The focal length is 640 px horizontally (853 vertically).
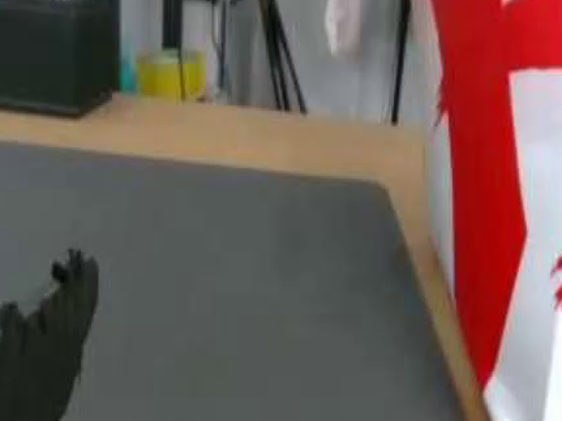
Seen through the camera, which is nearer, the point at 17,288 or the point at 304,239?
the point at 17,288

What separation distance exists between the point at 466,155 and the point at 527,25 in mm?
57

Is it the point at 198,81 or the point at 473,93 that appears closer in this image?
the point at 473,93

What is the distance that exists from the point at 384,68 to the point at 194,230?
8.572 ft

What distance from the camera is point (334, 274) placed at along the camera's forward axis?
422 millimetres

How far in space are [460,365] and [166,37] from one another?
1268 mm

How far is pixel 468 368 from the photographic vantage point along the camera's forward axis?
1.088 feet

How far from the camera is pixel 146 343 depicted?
33.2cm

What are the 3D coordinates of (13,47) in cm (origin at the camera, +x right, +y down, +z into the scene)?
(-29.0, -13.2, 70.9)

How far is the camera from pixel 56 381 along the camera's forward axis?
110 millimetres

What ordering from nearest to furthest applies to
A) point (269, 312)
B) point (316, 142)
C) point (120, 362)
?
point (120, 362)
point (269, 312)
point (316, 142)

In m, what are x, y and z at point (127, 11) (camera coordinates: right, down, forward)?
(-0.271, -0.262, 1.152)

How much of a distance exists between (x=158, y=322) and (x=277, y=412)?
95mm

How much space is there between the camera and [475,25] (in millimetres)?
257

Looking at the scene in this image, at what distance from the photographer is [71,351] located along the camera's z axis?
117 millimetres

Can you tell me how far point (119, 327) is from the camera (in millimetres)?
344

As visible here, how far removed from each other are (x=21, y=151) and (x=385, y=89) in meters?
2.551

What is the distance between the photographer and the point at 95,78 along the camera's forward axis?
2.579ft

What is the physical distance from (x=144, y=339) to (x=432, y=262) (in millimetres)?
217

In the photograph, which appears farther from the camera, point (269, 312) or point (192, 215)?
point (192, 215)

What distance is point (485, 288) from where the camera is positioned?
26.8 cm

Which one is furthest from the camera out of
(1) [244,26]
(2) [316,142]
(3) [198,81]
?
(1) [244,26]

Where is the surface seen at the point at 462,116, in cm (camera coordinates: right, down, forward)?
(7.9, -3.0, 27.6)
